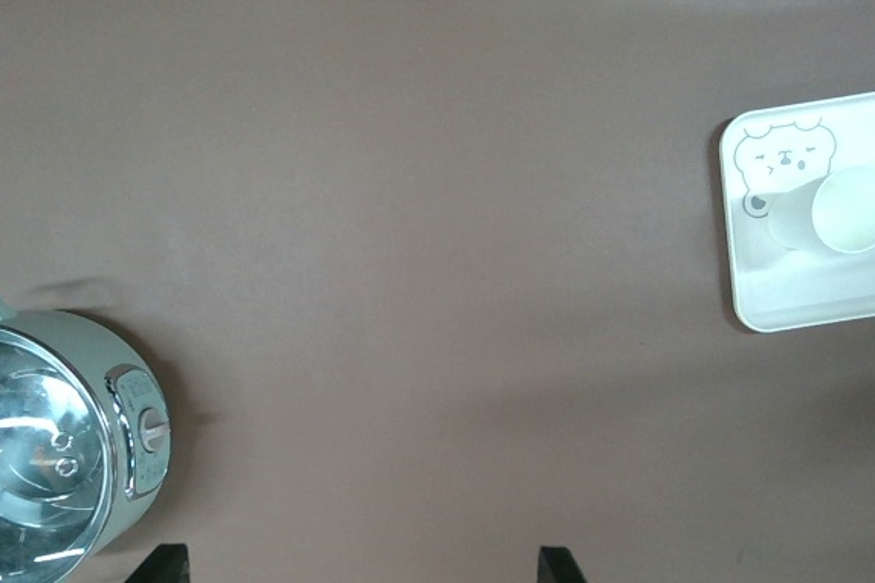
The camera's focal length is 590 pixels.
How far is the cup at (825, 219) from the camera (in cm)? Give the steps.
Physical size ≈ 6.5 cm
Edge pixels: (825, 177), (825, 252)
Size in the image = 252 − 177 = 75 px
Depth = focal length × physical size / size in the image = 590 × 6.5 / 75 = 51.1 cm
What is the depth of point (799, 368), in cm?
61.8
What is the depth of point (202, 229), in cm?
60.4
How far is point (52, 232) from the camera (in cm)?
60.5
